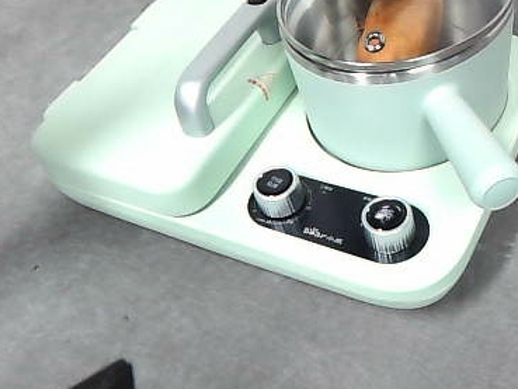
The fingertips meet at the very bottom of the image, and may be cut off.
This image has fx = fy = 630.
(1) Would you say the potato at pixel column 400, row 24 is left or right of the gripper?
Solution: right
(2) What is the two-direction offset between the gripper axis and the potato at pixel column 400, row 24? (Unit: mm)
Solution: right: 47 mm, up: 46 mm
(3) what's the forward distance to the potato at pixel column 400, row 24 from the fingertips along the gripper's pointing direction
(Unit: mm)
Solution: 328 mm
